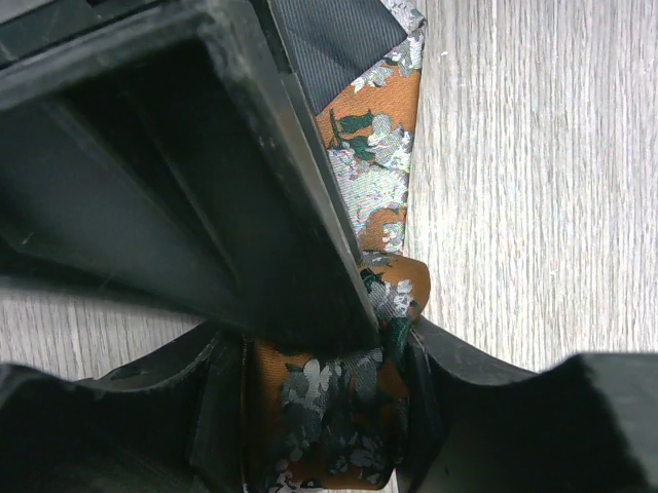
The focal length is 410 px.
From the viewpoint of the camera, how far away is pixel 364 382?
0.313 ft

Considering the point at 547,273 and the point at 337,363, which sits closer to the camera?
the point at 337,363

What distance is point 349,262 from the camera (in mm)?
81

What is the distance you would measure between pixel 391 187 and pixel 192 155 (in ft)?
0.22

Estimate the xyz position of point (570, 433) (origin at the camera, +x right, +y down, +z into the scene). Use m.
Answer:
(0.023, 0.018, 0.038)

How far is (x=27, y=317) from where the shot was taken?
15.5 cm

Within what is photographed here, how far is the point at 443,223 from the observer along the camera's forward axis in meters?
0.15

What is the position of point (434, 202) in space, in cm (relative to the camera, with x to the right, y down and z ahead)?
(3.9, -1.7, 15.2)

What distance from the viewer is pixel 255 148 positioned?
60mm

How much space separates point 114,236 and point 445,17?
13.7 centimetres

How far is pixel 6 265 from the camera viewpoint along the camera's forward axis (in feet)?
0.23

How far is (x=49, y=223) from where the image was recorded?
0.07 meters

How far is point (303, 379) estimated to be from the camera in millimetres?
96

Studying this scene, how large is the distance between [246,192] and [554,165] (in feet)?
0.43

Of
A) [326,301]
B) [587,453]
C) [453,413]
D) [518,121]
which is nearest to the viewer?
[587,453]

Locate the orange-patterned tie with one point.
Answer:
(378, 175)

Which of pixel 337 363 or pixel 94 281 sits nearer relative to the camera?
pixel 94 281

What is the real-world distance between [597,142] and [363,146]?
0.325ft
